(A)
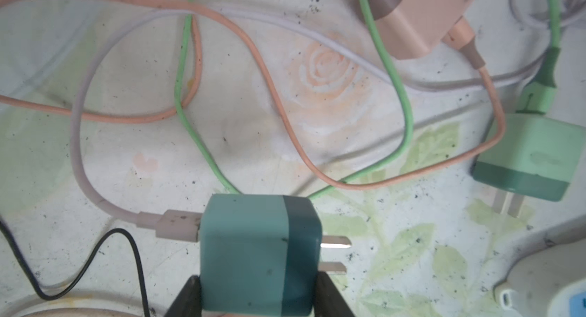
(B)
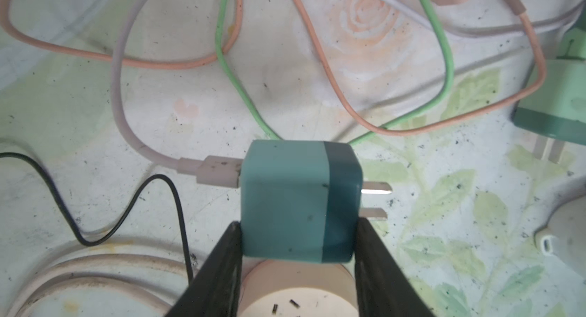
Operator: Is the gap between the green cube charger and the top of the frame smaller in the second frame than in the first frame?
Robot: Yes.
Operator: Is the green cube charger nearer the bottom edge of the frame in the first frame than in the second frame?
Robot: Yes.
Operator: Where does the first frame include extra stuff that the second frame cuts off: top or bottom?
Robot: Top.
